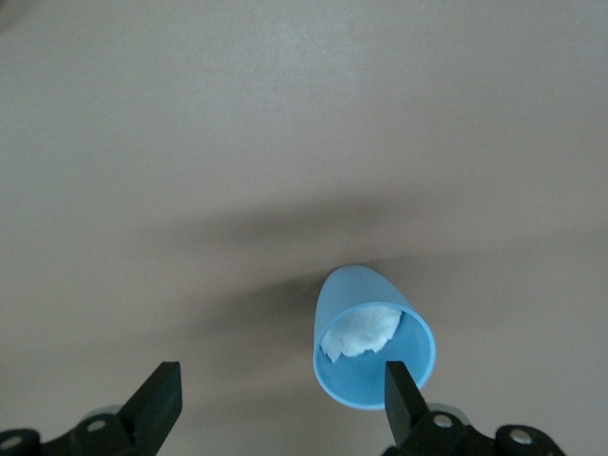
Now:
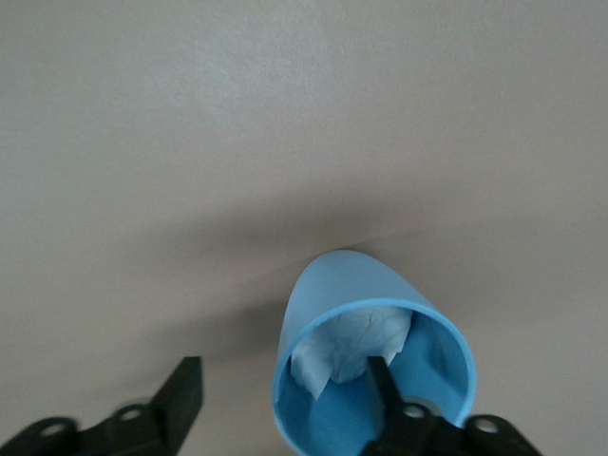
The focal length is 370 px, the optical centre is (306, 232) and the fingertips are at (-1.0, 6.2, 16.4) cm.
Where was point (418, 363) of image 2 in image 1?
[401, 348]
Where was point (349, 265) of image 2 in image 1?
[361, 277]
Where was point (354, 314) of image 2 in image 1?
[363, 311]
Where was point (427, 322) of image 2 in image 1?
[410, 320]
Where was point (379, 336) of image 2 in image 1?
[378, 327]
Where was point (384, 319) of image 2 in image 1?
[382, 316]
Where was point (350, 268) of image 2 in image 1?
[362, 279]
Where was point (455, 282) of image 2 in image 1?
[434, 295]
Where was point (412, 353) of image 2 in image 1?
[398, 341]
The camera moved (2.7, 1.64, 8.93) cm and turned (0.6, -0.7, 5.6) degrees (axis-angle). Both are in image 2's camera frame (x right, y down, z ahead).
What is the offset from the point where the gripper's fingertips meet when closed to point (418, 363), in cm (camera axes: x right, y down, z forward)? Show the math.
In image 1: (401, 348)
Lens distortion: small, but the shift is too small to rely on once the turn is undone
Depth by eye ≈ 18.1 cm
Right of the camera = (x - centre x) × depth / focal length = (418 - 306) × 18.1 / 370 = 5.5 cm
Down from the camera = (y - centre y) × depth / focal length = (363 - 232) × 18.1 / 370 = 6.4 cm
From the fingertips = (right, down, depth) - fingertips = (5.5, 6.4, 18.1) - (-1.0, 6.2, 16.4) = (6.5, 0.2, 1.7) cm
Between the fingers? no
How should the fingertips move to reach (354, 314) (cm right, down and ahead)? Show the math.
In image 1: (363, 311)
Lens distortion: small
Without the rotation = (363, 311) rotated by (-0.6, 0.7, -5.6) degrees = (375, 309)
Parallax in x = 375 - 354 = 21 px
Pixels from centre = 375 - 306 = 69 px
Depth = (focal length × move right - pixels from centre × move ahead) / parallax = (370 × 2.7 - 69 × 8.93) / 21 = (999 - 616.17) / 21 = 382.83 / 21 = 18.2 cm
Right of the camera = (x - centre x) × depth / focal length = (354 - 306) × 18.2 / 370 = 2.4 cm
Down from the camera = (y - centre y) × depth / focal length = (314 - 232) × 18.2 / 370 = 4.0 cm
From the fingertips = (right, down, depth) - fingertips = (2.4, 4.0, 18.2) - (-1.0, 6.2, 16.4) = (3.4, -2.2, 1.8) cm
Between the fingers? no
